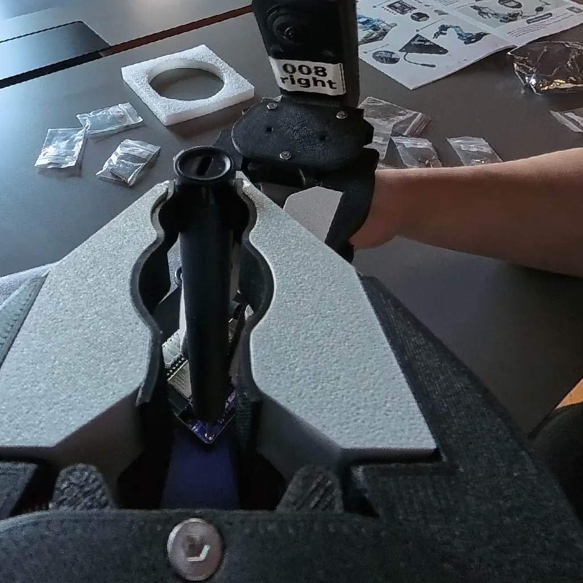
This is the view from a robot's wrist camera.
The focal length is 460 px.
Question: How far apart are the spot at <517, 344> and the spot at <215, 0> in real space, point to point?
Answer: 0.628 m

Question: checking depth order, the spot at <215, 0> or the spot at <517, 344> nearer the camera?
Answer: the spot at <517, 344>

Question: Hey, which is nearer the camera, the spot at <244, 32> or the spot at <407, 461>?
Answer: That would be the spot at <407, 461>.

Question: What's the camera's distance to the spot at <122, 476>?
Answer: It's roughly 0.262 m from the lens.

